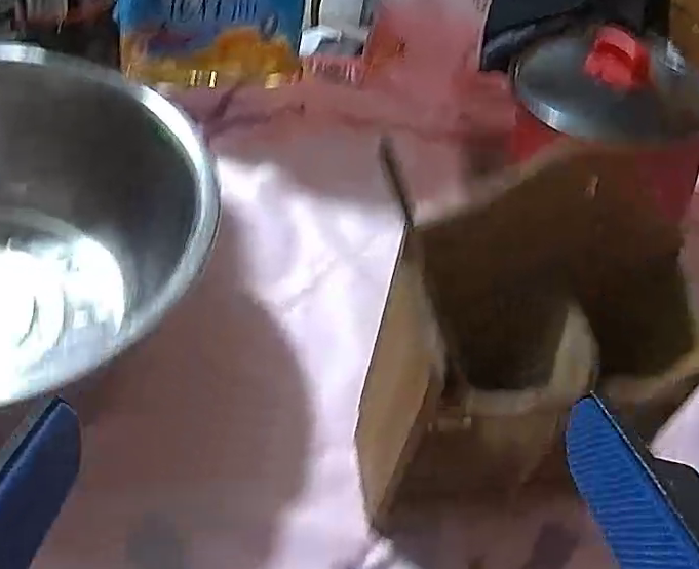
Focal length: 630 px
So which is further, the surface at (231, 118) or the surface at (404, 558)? the surface at (231, 118)
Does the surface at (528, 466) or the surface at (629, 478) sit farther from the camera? the surface at (528, 466)
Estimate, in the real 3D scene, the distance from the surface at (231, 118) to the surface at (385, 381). 12.4 inches
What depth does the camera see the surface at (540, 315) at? 10.8 inches
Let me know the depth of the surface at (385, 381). 11.1 inches
